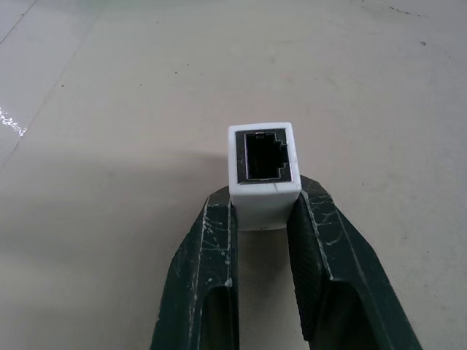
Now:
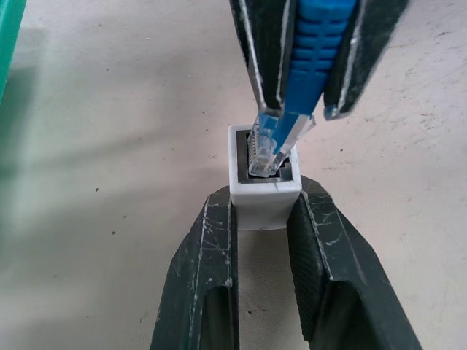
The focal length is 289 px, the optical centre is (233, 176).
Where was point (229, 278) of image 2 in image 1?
on the gripper
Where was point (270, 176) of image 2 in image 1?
moved
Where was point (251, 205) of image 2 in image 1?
on the gripper
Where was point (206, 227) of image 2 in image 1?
on the gripper
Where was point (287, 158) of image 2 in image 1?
on the gripper
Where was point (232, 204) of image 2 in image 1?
on the gripper
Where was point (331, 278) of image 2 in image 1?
on the gripper
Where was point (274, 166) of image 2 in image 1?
moved
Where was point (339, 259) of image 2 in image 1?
on the gripper
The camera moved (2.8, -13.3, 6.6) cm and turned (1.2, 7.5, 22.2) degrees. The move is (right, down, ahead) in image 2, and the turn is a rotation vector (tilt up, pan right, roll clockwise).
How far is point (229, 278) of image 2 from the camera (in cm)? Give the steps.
Match in image 1: it moves with the camera, so can't triangulate
Depth: about 6.0 cm
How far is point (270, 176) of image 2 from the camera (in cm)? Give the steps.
Match in image 1: it moved, so can't triangulate
Depth: about 7.8 cm
